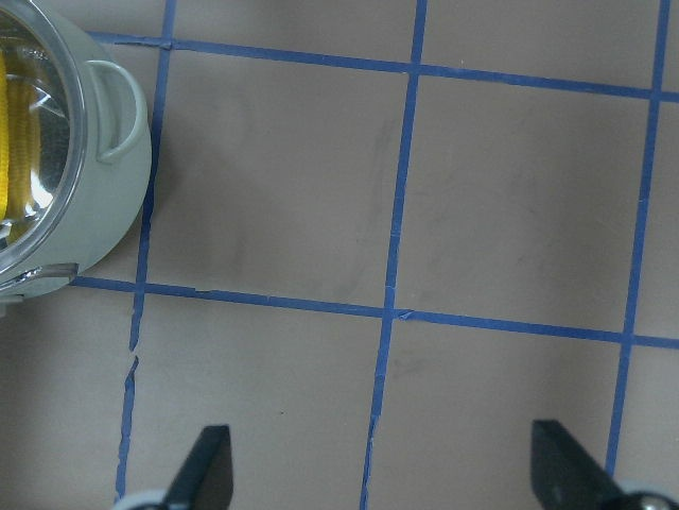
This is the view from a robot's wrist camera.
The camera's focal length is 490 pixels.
**Question:** Ignoring left-right and up-down, how far ahead of the fingers along the tool axis is the lid? Give it in mm. Return JSON.
**Answer:** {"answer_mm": 290}

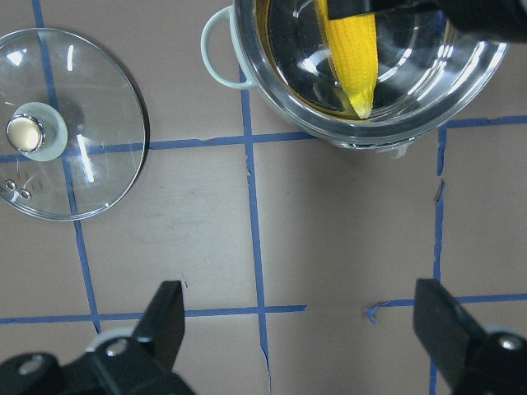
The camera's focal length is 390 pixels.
**Question:** Ignoring left-right and up-down, how far ahead of the fingers along the tool axis is the lid at pixel x=74, y=121? Give it in mm. Return JSON.
**Answer:** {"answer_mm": 342}

